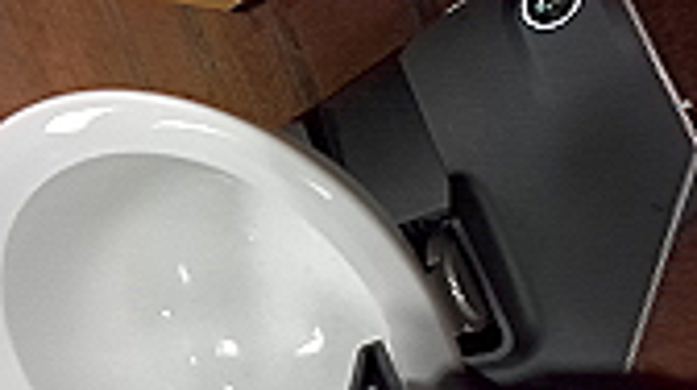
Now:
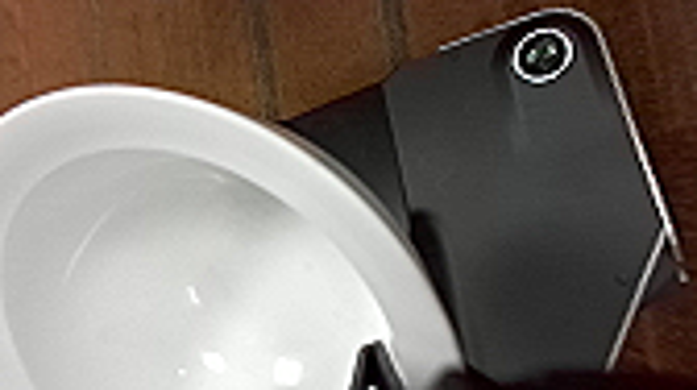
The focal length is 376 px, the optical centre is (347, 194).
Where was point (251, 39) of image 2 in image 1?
[265, 22]
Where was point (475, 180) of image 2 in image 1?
[503, 135]
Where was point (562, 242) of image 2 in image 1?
[595, 180]
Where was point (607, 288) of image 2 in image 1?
[644, 215]
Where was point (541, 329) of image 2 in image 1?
[585, 261]
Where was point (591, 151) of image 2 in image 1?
[614, 87]
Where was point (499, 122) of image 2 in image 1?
[518, 74]
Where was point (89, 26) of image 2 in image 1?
[119, 45]
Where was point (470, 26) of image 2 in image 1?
out of view
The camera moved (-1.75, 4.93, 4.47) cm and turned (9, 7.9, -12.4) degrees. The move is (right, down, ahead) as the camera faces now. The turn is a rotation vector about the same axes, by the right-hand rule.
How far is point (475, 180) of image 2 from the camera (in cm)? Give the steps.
In image 1: (503, 135)
Lens distortion: small
Corrected for the turn = (503, 135) rotated by (-9, -7.9, 12.4) degrees = (447, 223)
Parallax in y = 223 − 180 = 43 px
Pixels from centre = 223 − 194 = 29 px
Depth = (focal length × move down − pixels from centre × move ahead) / parallax = (376 × 4.93 − 29 × 4.47) / 43 = (1853.68 − 129.63) / 43 = 1724.05 / 43 = 40.1 cm
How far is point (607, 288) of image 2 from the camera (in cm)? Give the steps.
In image 1: (644, 215)
Lens distortion: small
Corrected for the turn = (644, 215) rotated by (-9, -7.9, 12.4) degrees = (559, 325)
Parallax in x = 559 − 607 = -48 px
Pixels from centre = 559 − 347 = 212 px
Depth = (focal length × move right − pixels from centre × move ahead) / parallax = (376 × (-1.75) − 212 × 4.47) / (-48) = (-658 − 947.64) / (-48) = -1605.64 / (-48) = 33.5 cm
